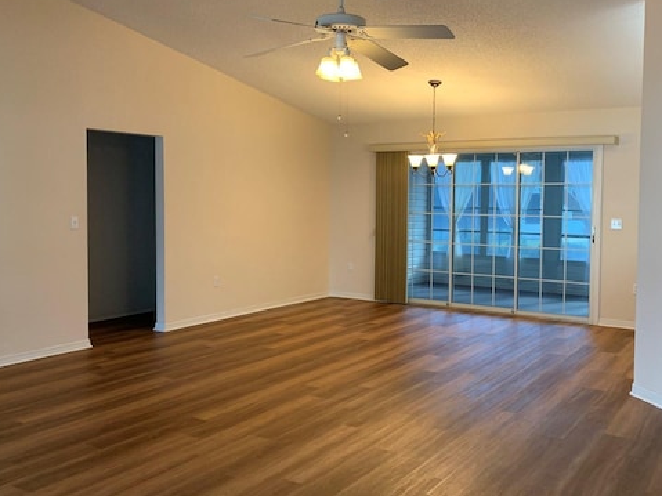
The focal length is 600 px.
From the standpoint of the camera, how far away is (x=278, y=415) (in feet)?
13.9

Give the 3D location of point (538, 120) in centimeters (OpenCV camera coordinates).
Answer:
(268, -164, 752)

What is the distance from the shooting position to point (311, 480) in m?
3.26

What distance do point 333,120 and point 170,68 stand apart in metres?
2.97

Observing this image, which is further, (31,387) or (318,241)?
(318,241)

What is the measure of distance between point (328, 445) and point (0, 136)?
13.1 feet

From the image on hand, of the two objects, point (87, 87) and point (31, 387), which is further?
point (87, 87)

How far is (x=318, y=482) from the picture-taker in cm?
323

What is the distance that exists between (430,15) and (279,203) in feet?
13.3

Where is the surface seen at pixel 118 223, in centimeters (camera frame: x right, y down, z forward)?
(-274, -33, 791)

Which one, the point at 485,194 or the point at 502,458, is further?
the point at 485,194

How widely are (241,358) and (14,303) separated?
2.08 metres

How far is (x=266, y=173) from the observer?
8.11m

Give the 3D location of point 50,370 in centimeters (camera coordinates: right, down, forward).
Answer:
(-242, 106, 539)

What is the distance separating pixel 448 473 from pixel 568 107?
17.6ft

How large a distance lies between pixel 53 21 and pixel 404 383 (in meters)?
4.59

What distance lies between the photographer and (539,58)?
5.68 metres

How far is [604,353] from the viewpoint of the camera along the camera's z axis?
19.3 feet

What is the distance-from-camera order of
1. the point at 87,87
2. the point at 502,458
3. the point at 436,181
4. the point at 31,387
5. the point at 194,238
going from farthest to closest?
1. the point at 436,181
2. the point at 194,238
3. the point at 87,87
4. the point at 31,387
5. the point at 502,458

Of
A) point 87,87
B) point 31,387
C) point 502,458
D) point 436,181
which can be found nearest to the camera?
point 502,458

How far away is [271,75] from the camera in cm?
717

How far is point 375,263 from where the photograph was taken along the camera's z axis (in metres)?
9.02

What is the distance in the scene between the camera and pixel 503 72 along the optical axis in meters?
6.15
